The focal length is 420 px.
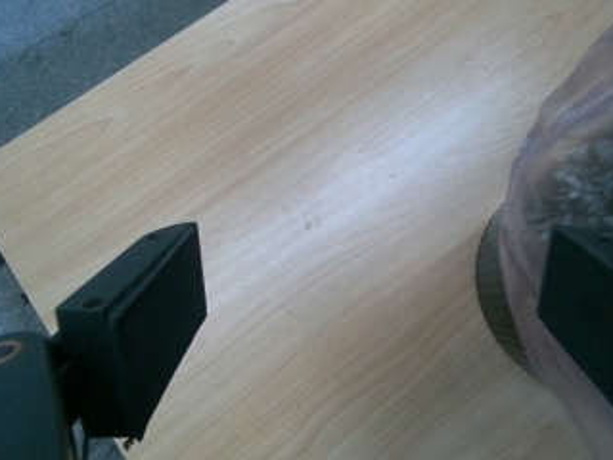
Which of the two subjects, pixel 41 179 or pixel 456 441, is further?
pixel 41 179

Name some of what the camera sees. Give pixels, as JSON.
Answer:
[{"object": "clear plastic bag", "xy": [602, 183]}]

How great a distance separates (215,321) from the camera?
0.374m

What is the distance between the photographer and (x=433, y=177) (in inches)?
15.03

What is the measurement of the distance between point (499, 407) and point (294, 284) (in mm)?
205

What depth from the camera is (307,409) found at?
35.5cm

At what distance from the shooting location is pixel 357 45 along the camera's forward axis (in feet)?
1.348

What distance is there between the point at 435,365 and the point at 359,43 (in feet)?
1.032

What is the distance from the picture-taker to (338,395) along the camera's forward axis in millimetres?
355

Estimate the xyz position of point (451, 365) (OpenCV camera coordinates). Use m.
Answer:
(0.126, 0.117, 0.352)

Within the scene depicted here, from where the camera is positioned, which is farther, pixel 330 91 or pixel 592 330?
pixel 330 91

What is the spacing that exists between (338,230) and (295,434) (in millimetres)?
178

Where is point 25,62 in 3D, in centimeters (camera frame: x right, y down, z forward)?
(-75.2, -45.1, 116.5)

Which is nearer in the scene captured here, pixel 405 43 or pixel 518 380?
pixel 518 380

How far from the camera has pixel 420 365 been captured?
0.354 m

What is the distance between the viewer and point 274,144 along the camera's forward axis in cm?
39.8

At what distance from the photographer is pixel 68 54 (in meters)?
1.159

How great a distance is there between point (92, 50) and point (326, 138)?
104.2 centimetres
